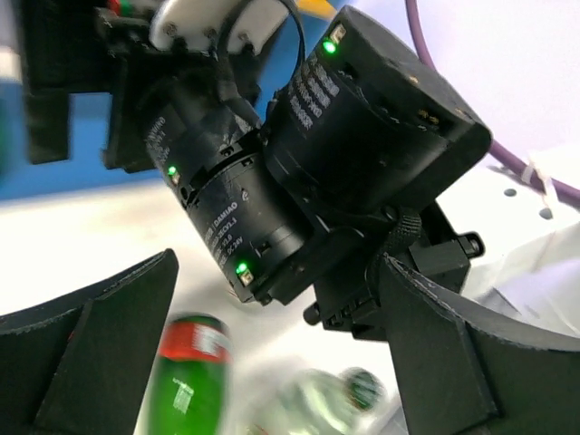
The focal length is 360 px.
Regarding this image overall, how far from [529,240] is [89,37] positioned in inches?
8.58

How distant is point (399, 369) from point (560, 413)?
66 mm

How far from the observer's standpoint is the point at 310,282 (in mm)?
154

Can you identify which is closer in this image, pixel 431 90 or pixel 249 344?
pixel 431 90

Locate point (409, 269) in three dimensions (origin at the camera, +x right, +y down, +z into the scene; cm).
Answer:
(4.2, 1.7, 12.4)

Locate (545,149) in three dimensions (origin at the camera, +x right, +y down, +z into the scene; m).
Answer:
(0.461, -0.127, 0.631)

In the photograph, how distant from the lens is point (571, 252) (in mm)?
191

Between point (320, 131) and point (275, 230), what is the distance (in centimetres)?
4.5

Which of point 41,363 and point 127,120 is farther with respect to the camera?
point 127,120

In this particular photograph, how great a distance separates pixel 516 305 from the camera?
724mm

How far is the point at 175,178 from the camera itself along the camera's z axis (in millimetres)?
159

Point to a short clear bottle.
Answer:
[317, 402]

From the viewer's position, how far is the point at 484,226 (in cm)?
17.6

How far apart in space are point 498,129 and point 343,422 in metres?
0.649

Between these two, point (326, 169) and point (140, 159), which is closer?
point (326, 169)

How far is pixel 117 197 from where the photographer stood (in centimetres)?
44.0

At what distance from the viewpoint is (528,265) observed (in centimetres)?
18.6

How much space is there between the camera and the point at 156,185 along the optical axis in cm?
48.1
